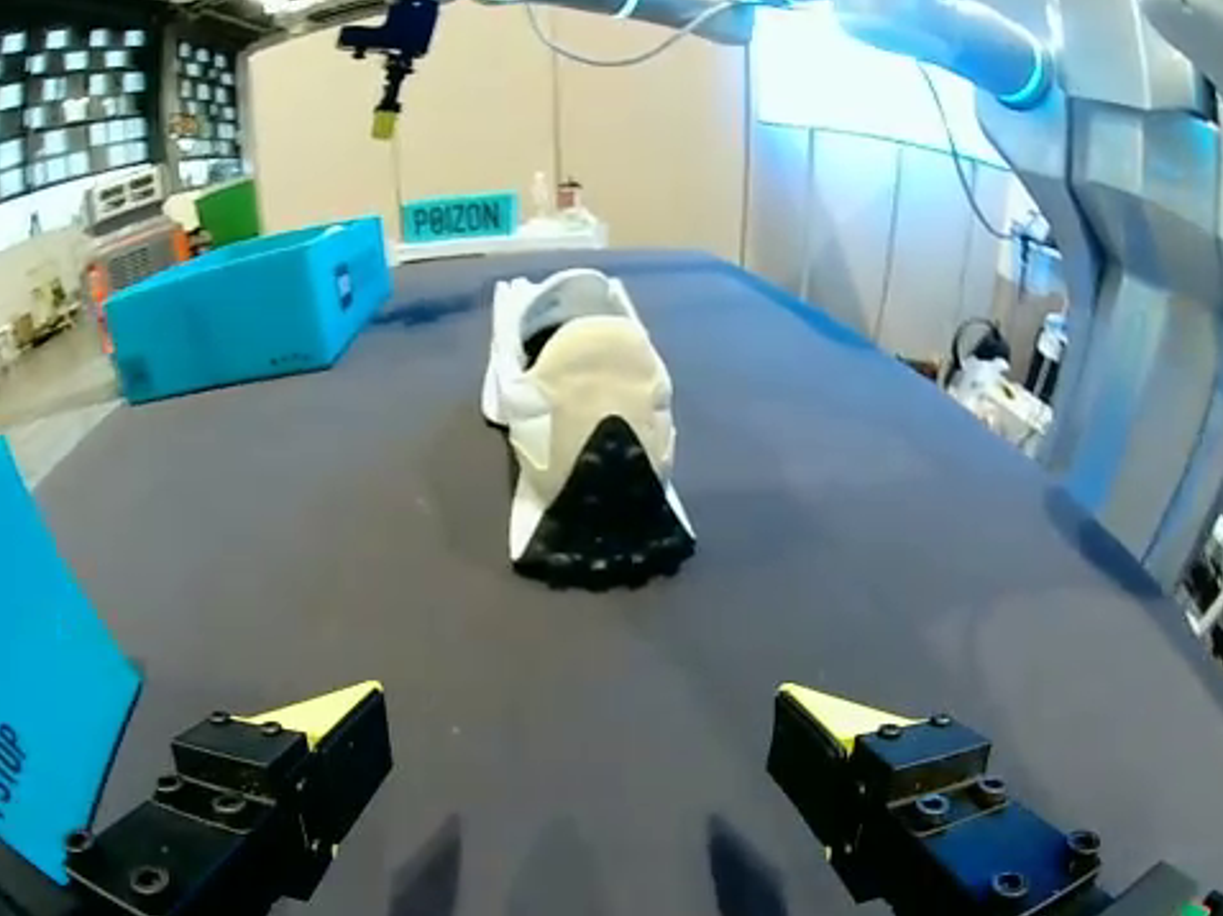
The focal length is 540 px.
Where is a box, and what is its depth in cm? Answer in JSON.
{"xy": [267, 308], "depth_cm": 47.7}
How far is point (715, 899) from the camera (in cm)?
13.3
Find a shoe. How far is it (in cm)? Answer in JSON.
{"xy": [579, 392], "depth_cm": 22.0}
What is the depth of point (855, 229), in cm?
211.3
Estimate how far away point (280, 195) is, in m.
2.145
